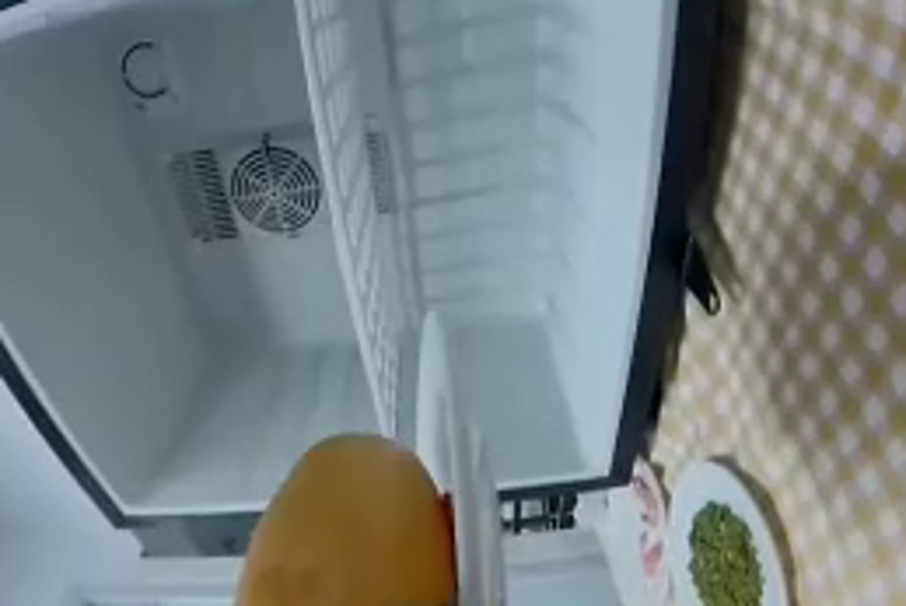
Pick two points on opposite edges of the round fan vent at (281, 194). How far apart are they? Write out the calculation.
Actual size ≈ 8.2 cm
Edge pixels: (244, 157), (309, 222)
Size in the image = √((309 - 244)² + (222 - 157)²) = 92 px
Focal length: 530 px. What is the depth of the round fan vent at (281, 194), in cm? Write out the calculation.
Depth = focal length × actual size / size in the image = 530 × 8.2 / 92 = 47.2 cm
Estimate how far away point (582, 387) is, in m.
0.44
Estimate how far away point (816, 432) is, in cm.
22.7
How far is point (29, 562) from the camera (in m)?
1.69
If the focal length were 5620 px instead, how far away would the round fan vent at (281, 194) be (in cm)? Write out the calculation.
Depth = focal length × actual size / size in the image = 5620 × 8.2 / 92 = 500.9 cm
